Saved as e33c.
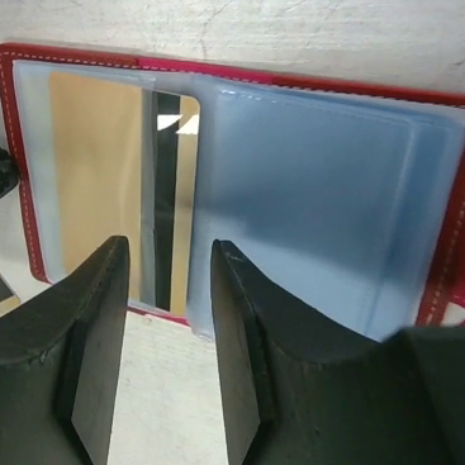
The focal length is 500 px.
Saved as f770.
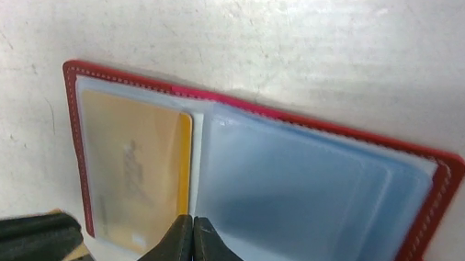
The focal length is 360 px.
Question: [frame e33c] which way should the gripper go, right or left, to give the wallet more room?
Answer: left

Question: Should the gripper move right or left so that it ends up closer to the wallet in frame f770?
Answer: right

